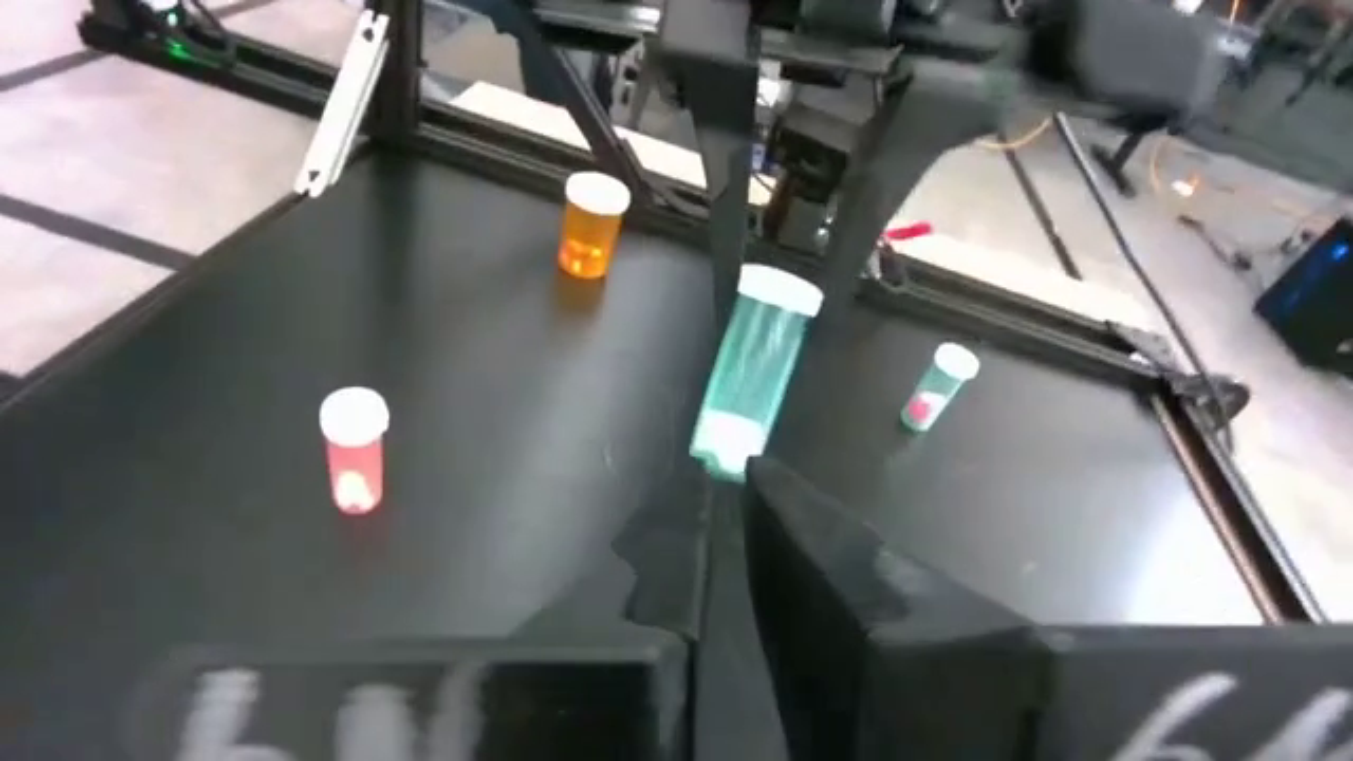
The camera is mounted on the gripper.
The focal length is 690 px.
What's the actual width across the teal-bodied bottle? Answer: About 2.2 cm
The teal-bodied bottle is how far from the camera? Answer: About 20.0 cm
How long is the teal-bodied bottle physically? Answer: About 6.4 cm
